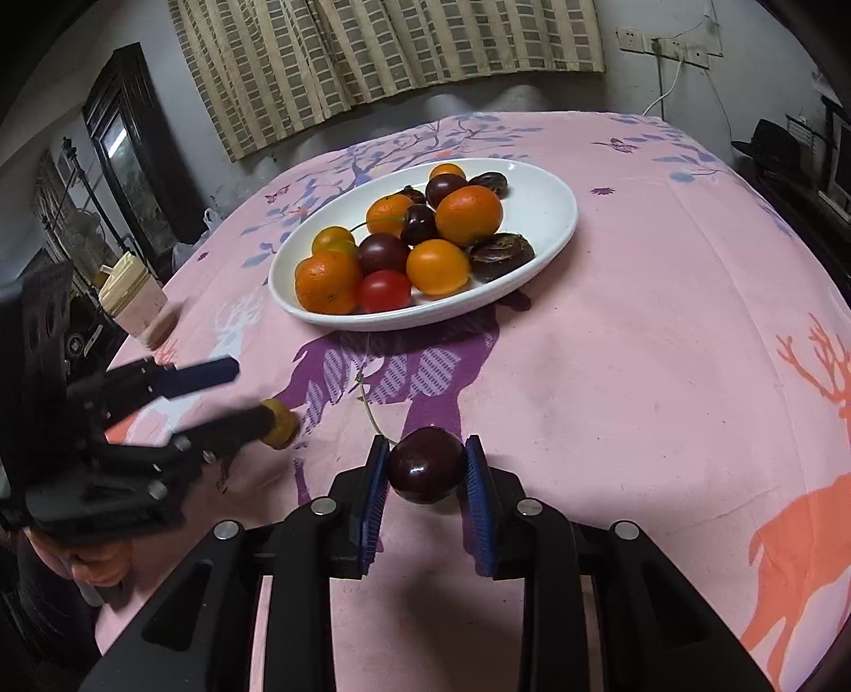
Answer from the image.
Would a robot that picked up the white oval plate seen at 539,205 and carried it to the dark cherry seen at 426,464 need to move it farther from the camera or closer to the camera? closer
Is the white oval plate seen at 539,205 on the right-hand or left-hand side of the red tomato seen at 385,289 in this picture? right
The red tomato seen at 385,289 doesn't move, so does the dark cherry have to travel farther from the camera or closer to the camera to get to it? farther
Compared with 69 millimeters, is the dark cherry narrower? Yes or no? yes
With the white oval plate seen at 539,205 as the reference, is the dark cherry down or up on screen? down
